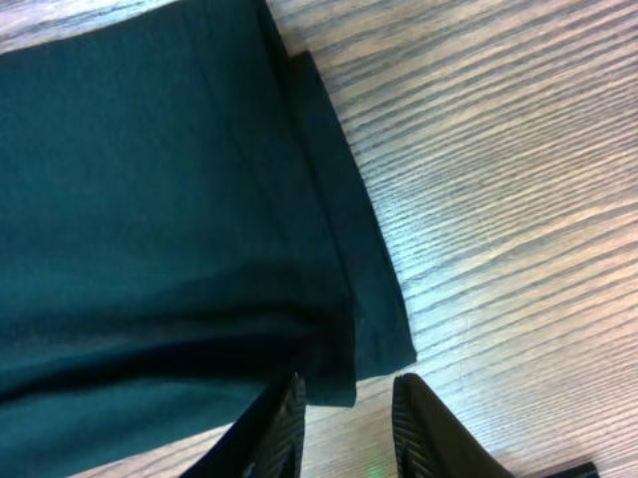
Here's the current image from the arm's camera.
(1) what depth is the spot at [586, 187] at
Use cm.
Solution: From the lens, the spot at [586, 187] is about 17cm away.
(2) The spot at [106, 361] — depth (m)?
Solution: The spot at [106, 361] has a depth from the camera of 0.20m.
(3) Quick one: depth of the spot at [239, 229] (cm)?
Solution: The estimated depth of the spot at [239, 229] from the camera is 17cm.
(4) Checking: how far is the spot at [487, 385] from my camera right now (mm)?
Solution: In camera coordinates, the spot at [487, 385] has a depth of 230mm.
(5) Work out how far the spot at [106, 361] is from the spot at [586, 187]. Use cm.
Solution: The 3D distance between the spot at [106, 361] and the spot at [586, 187] comes to 22cm.
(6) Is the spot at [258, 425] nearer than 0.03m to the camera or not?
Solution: No.
